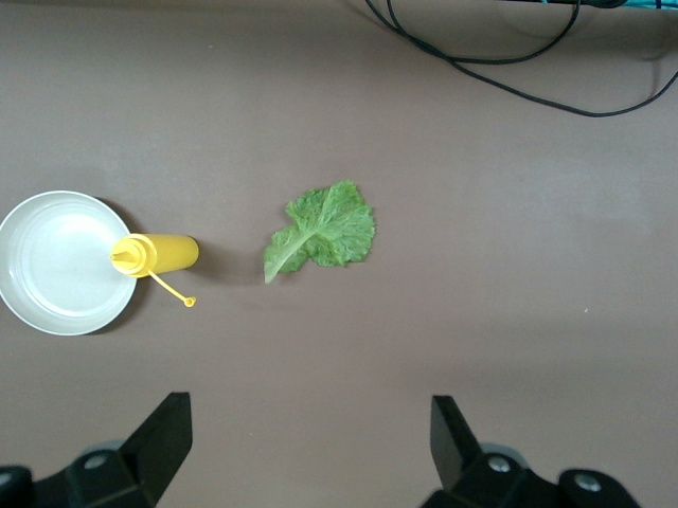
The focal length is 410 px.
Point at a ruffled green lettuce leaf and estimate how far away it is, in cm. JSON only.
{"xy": [320, 229], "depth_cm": 55.5}
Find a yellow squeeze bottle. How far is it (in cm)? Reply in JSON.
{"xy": [160, 255], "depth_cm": 45.1}
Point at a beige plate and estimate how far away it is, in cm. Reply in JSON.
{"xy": [64, 264], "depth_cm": 57.2}
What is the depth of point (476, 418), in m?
0.591
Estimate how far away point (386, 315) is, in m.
0.583
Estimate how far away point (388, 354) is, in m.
0.586
